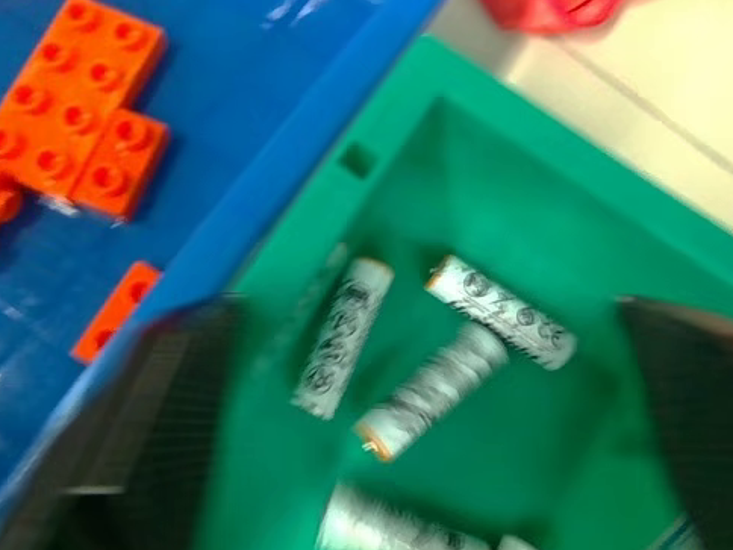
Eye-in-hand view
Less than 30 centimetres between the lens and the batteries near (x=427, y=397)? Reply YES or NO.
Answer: YES.
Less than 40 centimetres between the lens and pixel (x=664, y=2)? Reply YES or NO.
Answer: YES.
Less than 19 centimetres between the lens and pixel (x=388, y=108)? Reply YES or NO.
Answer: YES.
